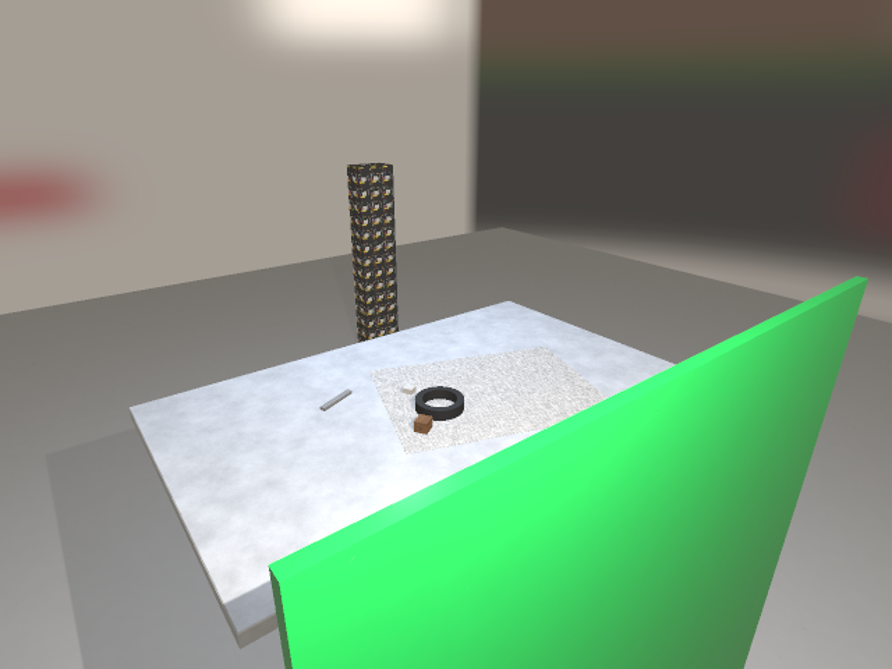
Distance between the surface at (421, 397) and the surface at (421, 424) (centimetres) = 10.2
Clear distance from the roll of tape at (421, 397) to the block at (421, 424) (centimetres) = 2.3
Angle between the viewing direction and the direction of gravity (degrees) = 67
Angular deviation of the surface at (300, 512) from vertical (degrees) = 90
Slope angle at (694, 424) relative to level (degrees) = 90
